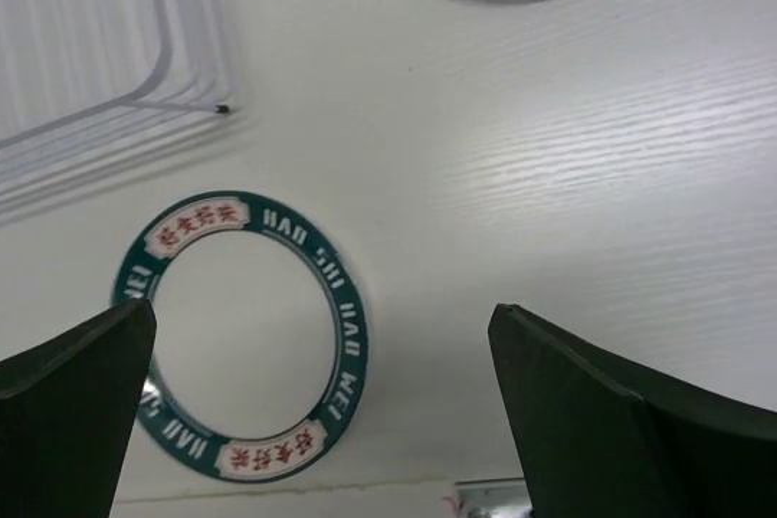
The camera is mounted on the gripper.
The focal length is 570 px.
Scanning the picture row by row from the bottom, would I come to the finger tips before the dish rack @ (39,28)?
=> Yes.
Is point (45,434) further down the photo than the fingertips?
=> Yes.
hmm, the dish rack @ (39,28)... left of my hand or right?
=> Left.
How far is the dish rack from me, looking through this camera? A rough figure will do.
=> 16 in.
